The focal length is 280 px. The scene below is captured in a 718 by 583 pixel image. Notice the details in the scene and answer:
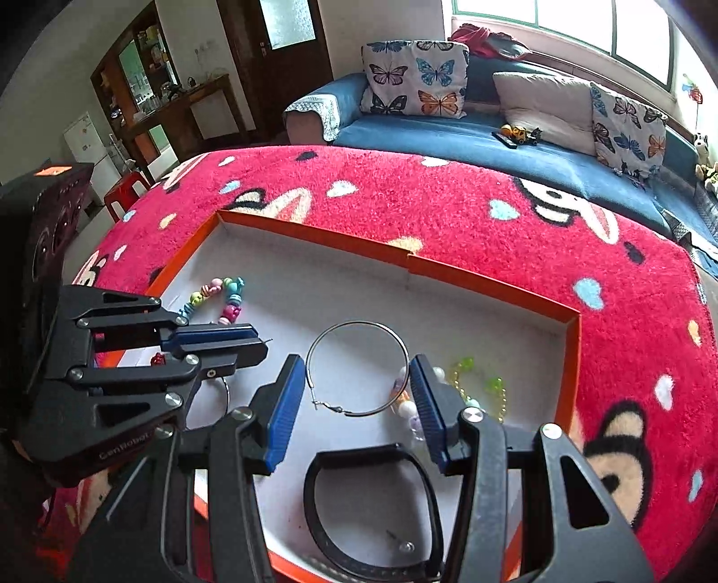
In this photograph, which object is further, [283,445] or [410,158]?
[410,158]

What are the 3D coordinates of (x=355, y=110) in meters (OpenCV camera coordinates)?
(-0.022, -0.947, 1.204)

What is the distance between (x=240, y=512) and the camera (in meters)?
0.041

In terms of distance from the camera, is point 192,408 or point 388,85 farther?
point 388,85

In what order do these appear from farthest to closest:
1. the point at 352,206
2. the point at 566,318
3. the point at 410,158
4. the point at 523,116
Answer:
the point at 523,116
the point at 410,158
the point at 352,206
the point at 566,318

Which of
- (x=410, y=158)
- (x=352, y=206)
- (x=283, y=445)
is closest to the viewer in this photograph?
(x=283, y=445)

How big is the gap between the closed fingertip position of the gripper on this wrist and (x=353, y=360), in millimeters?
33

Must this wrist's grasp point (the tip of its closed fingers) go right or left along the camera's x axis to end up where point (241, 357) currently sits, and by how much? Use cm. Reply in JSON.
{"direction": "left", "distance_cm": 6.7}

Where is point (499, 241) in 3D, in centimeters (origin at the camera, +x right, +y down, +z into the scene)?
(11.4, -4.2, 20.2)

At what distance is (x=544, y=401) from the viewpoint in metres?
0.127

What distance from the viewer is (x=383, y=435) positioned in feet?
0.441

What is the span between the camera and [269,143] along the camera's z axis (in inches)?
83.06

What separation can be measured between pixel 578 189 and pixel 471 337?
1075 millimetres

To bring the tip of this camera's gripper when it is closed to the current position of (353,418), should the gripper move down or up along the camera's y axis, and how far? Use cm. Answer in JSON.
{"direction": "down", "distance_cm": 3.3}

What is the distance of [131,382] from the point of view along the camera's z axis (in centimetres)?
8.1

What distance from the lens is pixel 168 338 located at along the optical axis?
12.3 cm

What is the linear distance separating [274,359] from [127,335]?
97mm

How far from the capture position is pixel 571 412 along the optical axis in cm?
9.7

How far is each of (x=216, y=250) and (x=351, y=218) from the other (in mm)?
131

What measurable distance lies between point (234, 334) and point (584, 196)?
1.193m

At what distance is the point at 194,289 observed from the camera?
8.30 inches

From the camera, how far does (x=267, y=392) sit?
9.1 cm

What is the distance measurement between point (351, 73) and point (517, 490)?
189.8 cm

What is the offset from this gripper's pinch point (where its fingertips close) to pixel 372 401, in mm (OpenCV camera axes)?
(6, 24, 17)

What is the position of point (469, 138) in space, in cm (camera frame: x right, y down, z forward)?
(47.9, -67.4, 99.5)

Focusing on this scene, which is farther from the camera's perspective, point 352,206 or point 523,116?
point 523,116

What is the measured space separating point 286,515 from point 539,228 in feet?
0.946
